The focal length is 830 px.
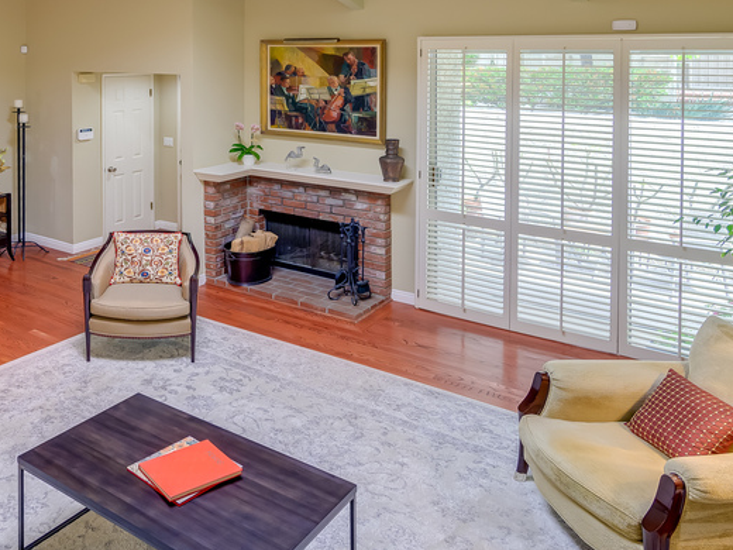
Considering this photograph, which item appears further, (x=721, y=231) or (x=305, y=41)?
(x=305, y=41)

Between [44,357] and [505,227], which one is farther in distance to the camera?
[505,227]

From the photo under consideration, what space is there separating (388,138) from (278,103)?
3.95ft

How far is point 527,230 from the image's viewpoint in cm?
627

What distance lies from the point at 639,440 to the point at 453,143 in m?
3.23

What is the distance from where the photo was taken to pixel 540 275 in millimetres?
6295

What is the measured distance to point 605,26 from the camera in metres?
5.88

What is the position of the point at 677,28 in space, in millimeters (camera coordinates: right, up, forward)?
(1874, 1519, 5647)

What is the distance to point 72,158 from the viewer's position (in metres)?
7.73

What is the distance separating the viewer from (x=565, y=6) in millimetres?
5972

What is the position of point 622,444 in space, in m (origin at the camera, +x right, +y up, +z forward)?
(1.05, -0.72, 3.72)

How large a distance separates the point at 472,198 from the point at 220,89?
2.46 meters

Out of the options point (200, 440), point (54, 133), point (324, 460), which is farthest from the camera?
point (54, 133)

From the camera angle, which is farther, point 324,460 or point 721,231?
point 721,231

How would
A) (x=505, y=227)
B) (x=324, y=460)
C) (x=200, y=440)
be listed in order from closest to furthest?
(x=200, y=440) < (x=324, y=460) < (x=505, y=227)

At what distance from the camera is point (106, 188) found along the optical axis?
821 centimetres

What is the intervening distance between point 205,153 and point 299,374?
8.89 feet

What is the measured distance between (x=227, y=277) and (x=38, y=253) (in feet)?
6.96

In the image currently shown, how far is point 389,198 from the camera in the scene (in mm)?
6946

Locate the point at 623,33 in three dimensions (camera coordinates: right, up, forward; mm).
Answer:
(1593, 1538, 5750)

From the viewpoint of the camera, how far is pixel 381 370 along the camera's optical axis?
5.52 metres

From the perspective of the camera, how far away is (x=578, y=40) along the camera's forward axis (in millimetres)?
5825

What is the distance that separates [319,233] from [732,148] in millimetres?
3269
